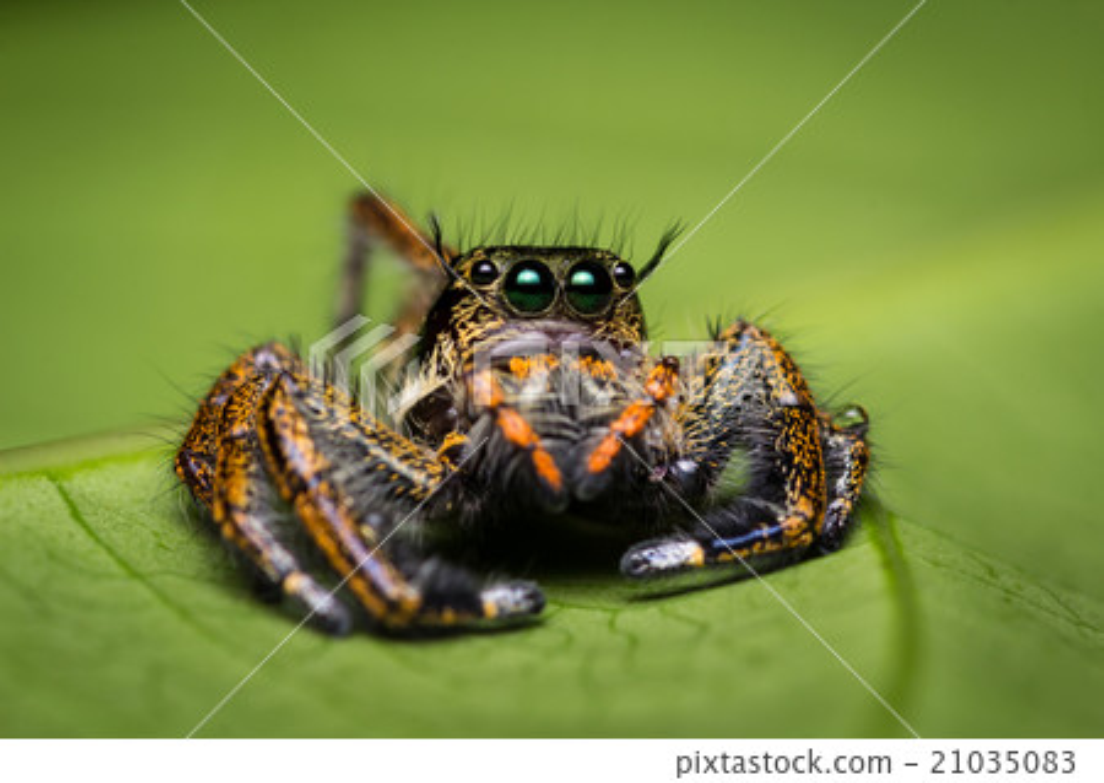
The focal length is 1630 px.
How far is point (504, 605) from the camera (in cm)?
3.0
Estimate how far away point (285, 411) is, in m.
0.032
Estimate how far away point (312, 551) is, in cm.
3.1
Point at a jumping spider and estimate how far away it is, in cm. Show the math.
Position in the image: (516, 438)
Edges: (177, 452), (864, 423)
Apparent size = √((864 - 177)² + (452 - 423)²) = 688 px
True size ≈ 1.4 cm
Distance = focal length × true size / apparent size = 1630 × 1.4 / 688 = 3.3 cm
